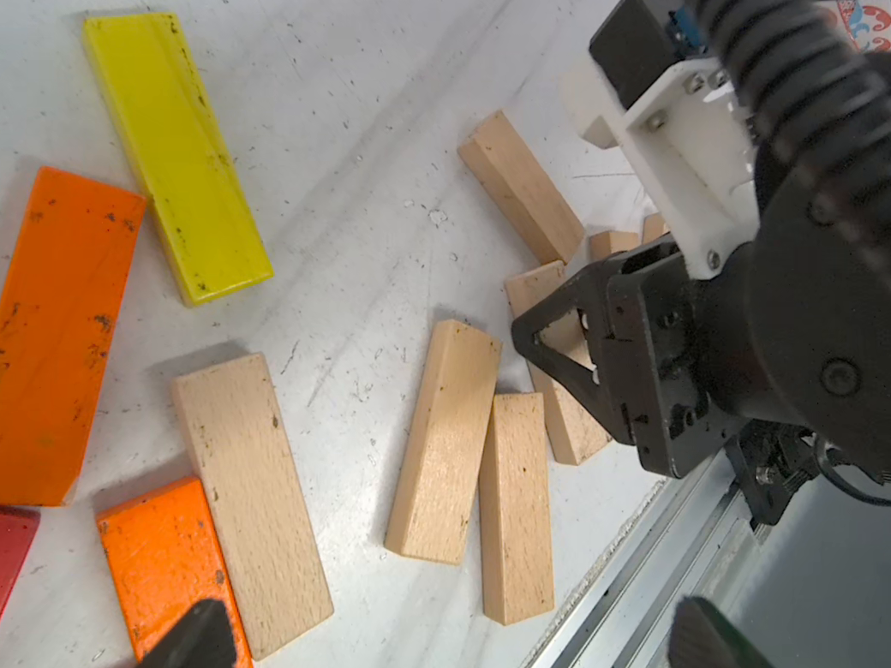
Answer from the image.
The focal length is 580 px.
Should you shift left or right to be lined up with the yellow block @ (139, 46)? left
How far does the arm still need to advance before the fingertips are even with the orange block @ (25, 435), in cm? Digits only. 6.2
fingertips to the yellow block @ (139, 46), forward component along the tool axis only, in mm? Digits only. 137
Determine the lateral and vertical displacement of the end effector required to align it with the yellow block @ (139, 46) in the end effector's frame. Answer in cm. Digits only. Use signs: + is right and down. [-9.6, -7.2]
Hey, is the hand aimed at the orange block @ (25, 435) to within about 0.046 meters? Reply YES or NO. NO
